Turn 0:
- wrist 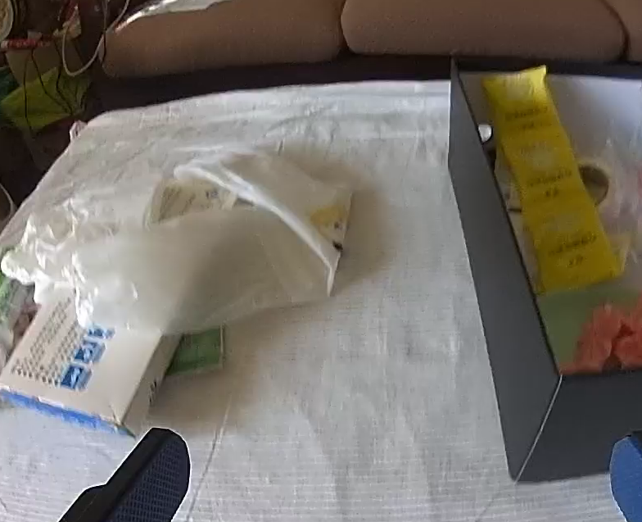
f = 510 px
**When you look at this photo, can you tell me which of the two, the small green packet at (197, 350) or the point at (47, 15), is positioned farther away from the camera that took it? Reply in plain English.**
The point at (47, 15), I'd say.

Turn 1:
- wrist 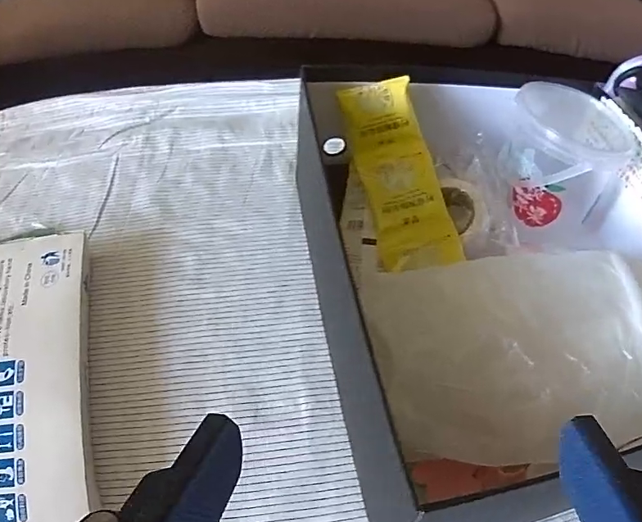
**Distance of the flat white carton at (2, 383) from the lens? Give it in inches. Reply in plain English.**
10.9 in from the camera.

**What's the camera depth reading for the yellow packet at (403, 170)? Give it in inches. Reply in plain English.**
15.3 in from the camera.

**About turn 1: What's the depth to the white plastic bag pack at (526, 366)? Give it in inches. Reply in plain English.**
The depth is 9.6 in.

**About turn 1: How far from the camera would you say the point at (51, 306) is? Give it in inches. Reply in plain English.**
I'd estimate 12.7 in.

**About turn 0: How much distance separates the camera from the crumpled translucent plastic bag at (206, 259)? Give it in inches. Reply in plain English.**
Estimated at 15.0 in.

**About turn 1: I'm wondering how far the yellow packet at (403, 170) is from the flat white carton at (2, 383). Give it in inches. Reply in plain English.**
Somewhere around 13.0 in.

